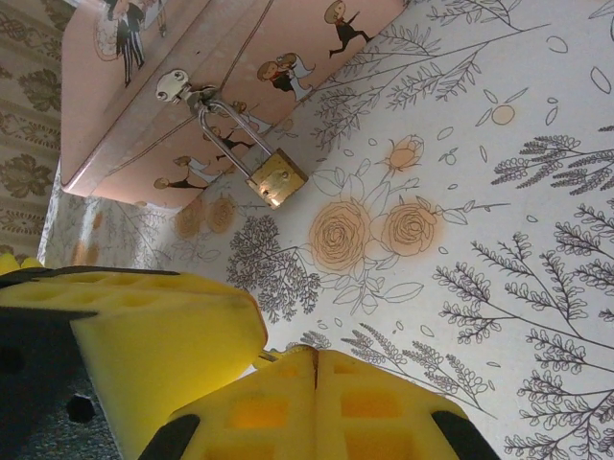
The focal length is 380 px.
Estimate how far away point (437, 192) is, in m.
0.177
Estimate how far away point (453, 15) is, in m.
0.189
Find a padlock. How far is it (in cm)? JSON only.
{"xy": [278, 177], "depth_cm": 21.9}
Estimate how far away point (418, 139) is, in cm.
18.8
